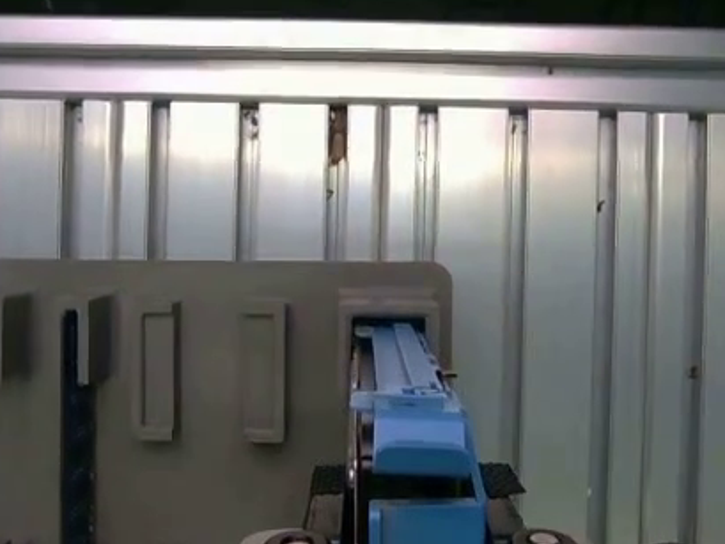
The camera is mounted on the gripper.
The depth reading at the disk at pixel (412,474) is 13.0 centimeters.
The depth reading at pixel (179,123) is 31.2 centimeters.
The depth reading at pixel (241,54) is 31.0 centimeters.
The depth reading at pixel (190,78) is 31.1 centimeters.
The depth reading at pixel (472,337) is 31.4 centimeters.
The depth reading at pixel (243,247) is 31.5 centimeters.
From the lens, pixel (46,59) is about 31.3 centimeters away.
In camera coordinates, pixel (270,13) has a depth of 112.8 centimeters.
